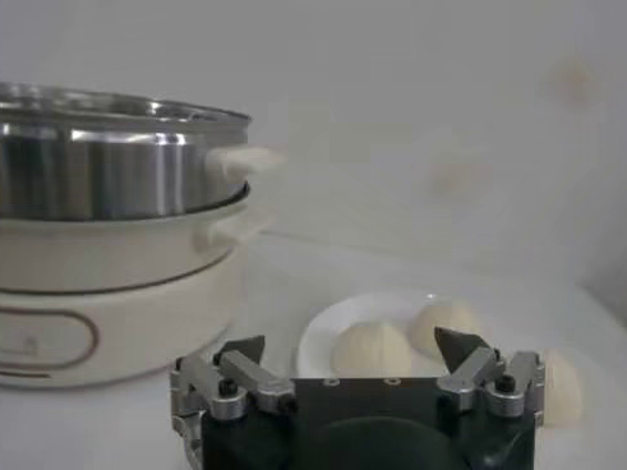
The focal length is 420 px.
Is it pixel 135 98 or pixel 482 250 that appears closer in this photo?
pixel 135 98

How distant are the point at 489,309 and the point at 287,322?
31.8cm

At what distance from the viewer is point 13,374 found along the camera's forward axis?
0.989 feet

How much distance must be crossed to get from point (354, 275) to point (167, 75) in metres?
0.46

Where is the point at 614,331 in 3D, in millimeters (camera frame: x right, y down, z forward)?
(448, 143, 598)

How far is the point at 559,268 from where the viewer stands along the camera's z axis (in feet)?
2.28

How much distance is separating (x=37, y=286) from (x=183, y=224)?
100 mm

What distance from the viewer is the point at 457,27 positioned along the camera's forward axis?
0.62 meters

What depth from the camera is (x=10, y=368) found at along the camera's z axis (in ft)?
0.98

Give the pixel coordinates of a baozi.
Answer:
(370, 346)

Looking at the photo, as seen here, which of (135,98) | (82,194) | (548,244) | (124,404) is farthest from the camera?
(548,244)

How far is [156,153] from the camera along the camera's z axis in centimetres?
28.3

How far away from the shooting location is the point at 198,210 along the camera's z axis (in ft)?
1.05

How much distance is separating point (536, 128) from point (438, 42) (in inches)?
7.97

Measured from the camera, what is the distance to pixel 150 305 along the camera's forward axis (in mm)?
315

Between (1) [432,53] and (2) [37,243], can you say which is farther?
(1) [432,53]

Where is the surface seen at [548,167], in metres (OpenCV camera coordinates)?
(0.376, -0.107, 0.655)

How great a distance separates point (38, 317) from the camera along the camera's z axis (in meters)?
0.28
